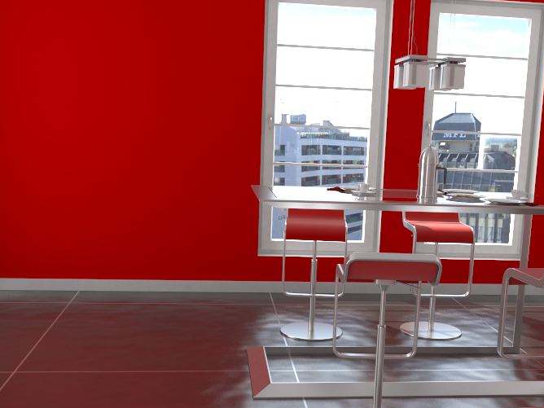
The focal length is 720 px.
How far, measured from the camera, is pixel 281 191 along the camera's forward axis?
388 cm

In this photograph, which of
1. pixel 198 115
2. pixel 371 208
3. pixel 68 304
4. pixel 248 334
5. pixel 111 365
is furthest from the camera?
pixel 198 115

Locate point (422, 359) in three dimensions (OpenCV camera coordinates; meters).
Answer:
(0.90, 0.93, 4.24)

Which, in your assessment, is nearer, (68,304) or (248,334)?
(248,334)

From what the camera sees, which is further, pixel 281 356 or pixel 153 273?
pixel 153 273

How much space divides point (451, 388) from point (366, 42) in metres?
3.12

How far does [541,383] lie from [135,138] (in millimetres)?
3462

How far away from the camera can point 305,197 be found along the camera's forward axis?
3.62 meters

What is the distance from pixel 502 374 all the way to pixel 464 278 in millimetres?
2037

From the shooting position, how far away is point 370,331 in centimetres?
480

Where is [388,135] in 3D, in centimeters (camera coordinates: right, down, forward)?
(94, -55, 581)

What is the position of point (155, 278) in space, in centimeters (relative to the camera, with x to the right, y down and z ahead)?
(-93, 59, 579)

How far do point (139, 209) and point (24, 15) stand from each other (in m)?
1.64

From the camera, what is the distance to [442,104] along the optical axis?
594 cm

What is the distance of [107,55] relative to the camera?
5584 mm

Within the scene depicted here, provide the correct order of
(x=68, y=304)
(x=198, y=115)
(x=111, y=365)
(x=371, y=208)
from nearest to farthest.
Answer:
1. (x=371, y=208)
2. (x=111, y=365)
3. (x=68, y=304)
4. (x=198, y=115)

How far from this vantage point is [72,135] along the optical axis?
5.63 m

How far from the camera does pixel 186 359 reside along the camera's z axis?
13.6 ft

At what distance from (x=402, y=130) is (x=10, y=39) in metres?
3.05

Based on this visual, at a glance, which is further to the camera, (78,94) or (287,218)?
(78,94)

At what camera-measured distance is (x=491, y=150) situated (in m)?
6.02

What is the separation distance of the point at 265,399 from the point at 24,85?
3271 millimetres

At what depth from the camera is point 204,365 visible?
405 cm
